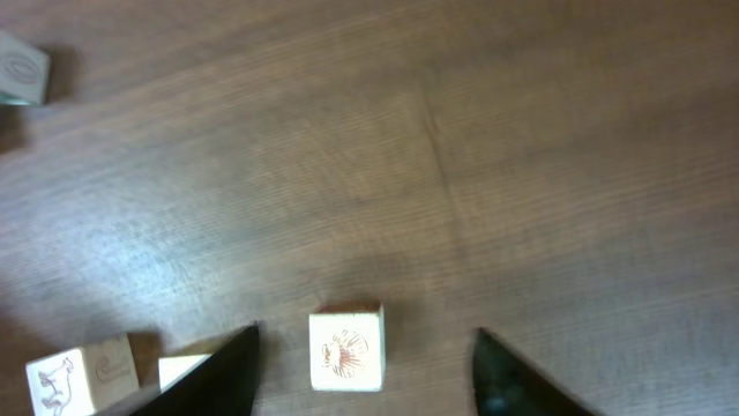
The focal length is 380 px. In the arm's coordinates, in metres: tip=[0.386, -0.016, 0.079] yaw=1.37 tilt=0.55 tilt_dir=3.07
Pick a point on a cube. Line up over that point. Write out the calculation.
Cube: at (83, 379)
Where the gripper would land: (377, 307)
Gap right in the image ≈ -0.131 m
Gap up in the image ≈ -0.034 m
Image right, in the arm's axes = (cos(yaw), sin(yaw)) = (cos(1.37), sin(1.37)) = (0.199, 0.980)
Image up, in the arm's axes = (-sin(yaw), cos(yaw)) = (-0.980, 0.199)
Move = gap right × image right + gap up × image up = -0.131 × (0.199, 0.980) + (-0.034) × (-0.980, 0.199) = (0.007, -0.135) m
Goal = tip + move = (0.386, -0.016) + (0.007, -0.135) = (0.393, -0.151) m
Distance to move = √(0.007² + (-0.135)²) = 0.135 m
Already lined up (within 0.02 m)? 0.135 ≥ 0.02, so no
